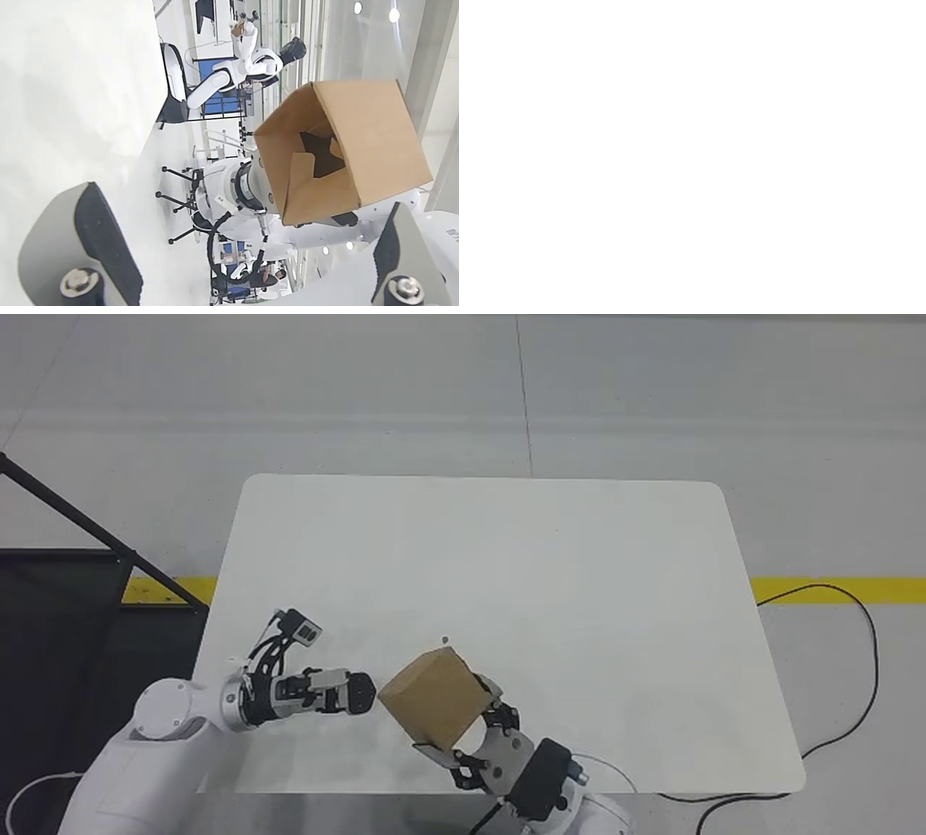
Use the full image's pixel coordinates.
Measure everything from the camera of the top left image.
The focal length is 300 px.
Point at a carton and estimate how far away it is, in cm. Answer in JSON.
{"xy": [374, 138], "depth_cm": 18.7}
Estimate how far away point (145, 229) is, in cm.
244.9
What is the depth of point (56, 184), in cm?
23.2
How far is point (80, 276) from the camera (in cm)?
7.7
